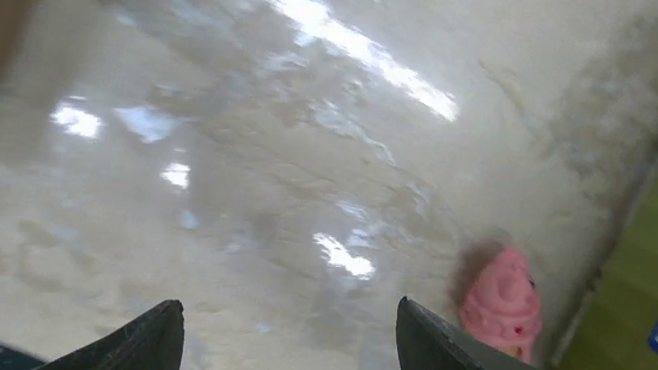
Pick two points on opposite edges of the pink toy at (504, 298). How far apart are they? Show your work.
Physical size ≈ 3.3 cm
Opposite edges: (474, 284), (539, 314)
Apparent size = √((539 - 474)² + (314 - 284)²) = 72 px
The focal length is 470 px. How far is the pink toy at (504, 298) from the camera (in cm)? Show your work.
Distance from the camera = focal length × physical size / apparent size = 470 × 3.3 / 72 = 21.5 cm
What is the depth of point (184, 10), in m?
0.192
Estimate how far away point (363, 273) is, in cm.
24.4
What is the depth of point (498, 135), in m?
0.222
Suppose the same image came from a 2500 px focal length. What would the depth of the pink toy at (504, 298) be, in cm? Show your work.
Distance from the camera = focal length × physical size / apparent size = 2500 × 3.3 / 72 = 114.6 cm
